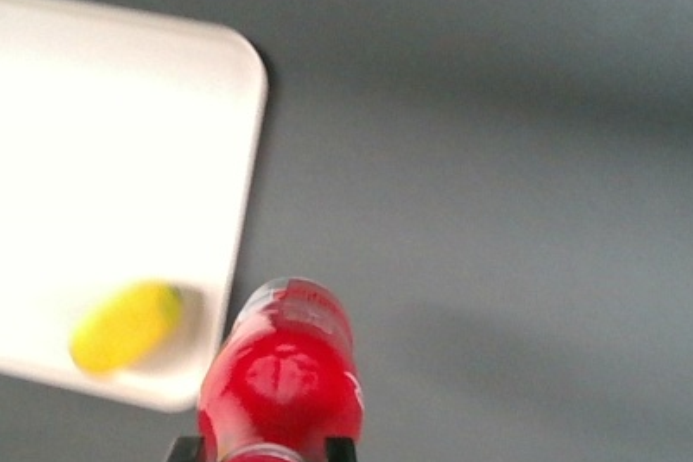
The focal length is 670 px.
will need to grip the yellow fruit at pixel <133, 322>, how wide is it
I need it in centimeters. No need to be exact. Return JSON.
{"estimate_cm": 4}
Of the coke bottle at pixel <279, 391> and the yellow fruit at pixel <133, 322>, which lies nearer to the camera? Return JSON.
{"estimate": "coke bottle"}
Check the length of the yellow fruit at pixel <133, 322>. I need it in centimeters. No need to be exact. Return JSON.
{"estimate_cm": 8}
what's the real distance the coke bottle at pixel <279, 391> to the yellow fruit at pixel <133, 322>
I need it in centimeters. No need to be exact. Return JSON.
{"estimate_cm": 28}
